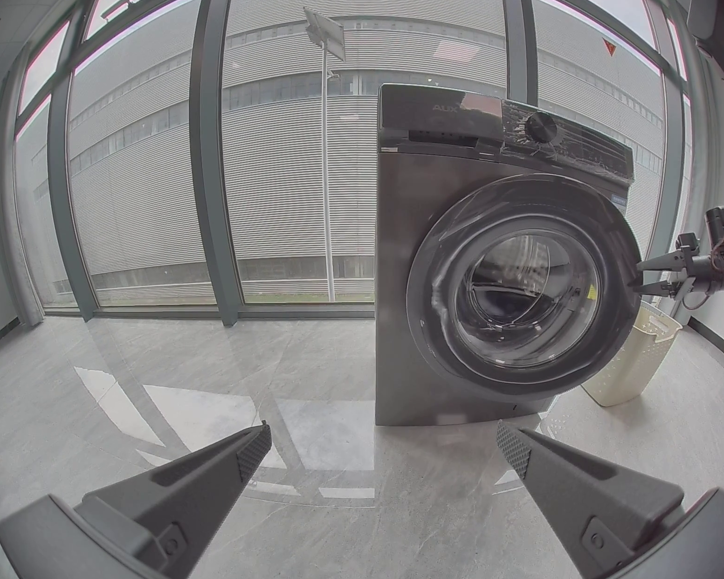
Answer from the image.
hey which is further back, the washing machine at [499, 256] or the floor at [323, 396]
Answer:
the floor
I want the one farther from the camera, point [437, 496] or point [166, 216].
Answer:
point [166, 216]
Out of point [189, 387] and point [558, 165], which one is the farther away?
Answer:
point [189, 387]
